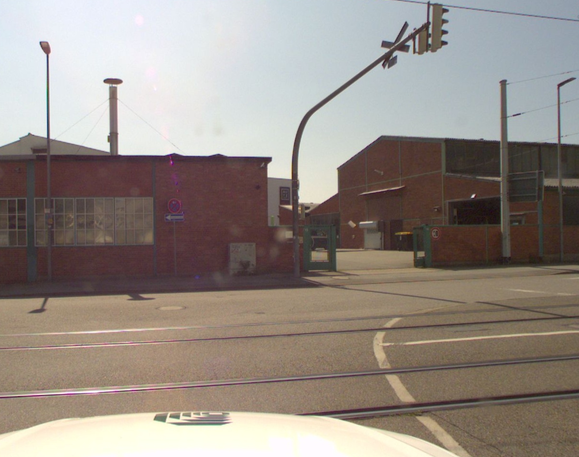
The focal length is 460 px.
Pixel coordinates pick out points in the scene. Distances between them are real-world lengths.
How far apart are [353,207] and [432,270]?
20.2m

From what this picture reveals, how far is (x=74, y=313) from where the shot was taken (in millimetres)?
9503

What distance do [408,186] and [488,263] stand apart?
1152 centimetres

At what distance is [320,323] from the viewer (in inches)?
333

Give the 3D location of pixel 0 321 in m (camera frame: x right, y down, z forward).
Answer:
(-5.78, 1.86, 8.26)

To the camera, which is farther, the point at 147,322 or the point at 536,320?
the point at 536,320

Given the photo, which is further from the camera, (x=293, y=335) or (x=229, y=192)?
(x=229, y=192)

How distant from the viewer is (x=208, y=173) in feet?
65.0

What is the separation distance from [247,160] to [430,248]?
33.2 feet

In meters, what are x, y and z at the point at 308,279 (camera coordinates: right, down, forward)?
(0.55, 1.98, 18.67)

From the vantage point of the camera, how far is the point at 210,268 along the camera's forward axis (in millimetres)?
19739

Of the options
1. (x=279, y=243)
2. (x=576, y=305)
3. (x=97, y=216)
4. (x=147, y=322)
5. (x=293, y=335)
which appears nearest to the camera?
(x=293, y=335)

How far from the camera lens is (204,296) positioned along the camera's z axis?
536 inches

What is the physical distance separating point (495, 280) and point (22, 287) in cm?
1782

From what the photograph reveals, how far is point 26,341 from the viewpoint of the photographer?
21.2 feet

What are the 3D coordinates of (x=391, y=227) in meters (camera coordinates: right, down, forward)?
(7.22, -0.06, 38.00)

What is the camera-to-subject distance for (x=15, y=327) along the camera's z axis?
7.62 meters

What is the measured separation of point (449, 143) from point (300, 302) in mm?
24680

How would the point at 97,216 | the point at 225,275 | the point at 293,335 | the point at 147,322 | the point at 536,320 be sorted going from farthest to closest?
the point at 225,275 → the point at 97,216 → the point at 536,320 → the point at 147,322 → the point at 293,335

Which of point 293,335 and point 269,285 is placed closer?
point 293,335

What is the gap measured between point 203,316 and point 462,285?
10382 millimetres

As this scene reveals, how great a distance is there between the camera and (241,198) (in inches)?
801

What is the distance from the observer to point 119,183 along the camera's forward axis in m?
18.4
